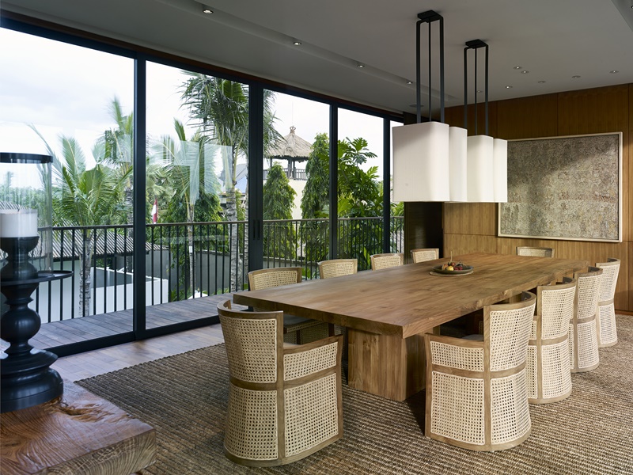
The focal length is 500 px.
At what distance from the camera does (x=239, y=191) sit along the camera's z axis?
17.9 feet

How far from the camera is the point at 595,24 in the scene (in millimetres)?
3936

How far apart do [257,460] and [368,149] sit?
5.42 meters

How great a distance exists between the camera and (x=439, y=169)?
3.63 meters

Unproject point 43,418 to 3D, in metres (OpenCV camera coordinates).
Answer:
(-0.61, 0.40, 1.11)

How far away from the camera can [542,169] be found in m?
6.59

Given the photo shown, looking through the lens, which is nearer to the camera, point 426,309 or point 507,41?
point 426,309

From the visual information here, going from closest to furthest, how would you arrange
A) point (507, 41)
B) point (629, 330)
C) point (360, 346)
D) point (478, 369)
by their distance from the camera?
1. point (478, 369)
2. point (360, 346)
3. point (507, 41)
4. point (629, 330)

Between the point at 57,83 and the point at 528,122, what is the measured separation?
5.66 metres

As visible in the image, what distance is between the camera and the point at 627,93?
597 cm

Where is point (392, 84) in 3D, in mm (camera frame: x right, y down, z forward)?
(898, -1819, 5906)

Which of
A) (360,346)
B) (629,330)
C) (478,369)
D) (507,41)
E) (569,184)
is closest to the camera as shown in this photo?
(478,369)

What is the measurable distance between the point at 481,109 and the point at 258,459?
243 inches

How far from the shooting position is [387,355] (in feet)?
10.9

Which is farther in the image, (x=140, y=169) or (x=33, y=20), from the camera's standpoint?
(x=140, y=169)

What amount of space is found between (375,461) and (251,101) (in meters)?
4.14

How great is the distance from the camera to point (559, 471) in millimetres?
2359

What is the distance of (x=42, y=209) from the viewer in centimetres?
132

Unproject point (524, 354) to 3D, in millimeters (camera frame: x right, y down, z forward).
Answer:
(1157, 648, 2760)

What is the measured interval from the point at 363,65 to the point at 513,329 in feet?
11.6

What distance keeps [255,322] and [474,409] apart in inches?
48.9

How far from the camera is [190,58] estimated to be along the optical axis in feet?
15.8

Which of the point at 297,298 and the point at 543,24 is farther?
the point at 543,24
